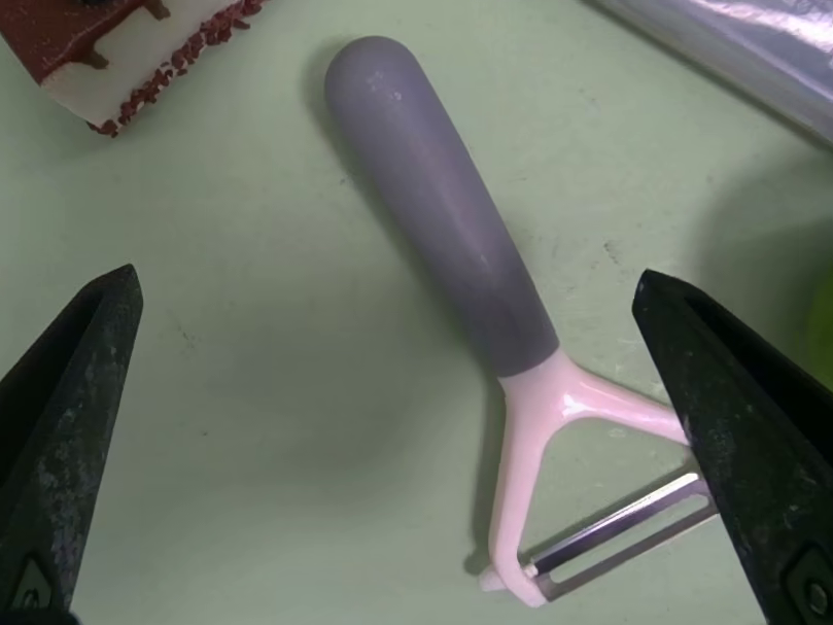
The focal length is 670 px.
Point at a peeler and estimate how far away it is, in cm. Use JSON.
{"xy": [385, 107], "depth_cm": 14.7}
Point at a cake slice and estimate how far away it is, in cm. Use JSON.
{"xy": [111, 6], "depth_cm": 12.6}
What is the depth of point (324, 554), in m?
0.177
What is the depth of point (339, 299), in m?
0.172
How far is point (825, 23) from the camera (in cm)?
14.7
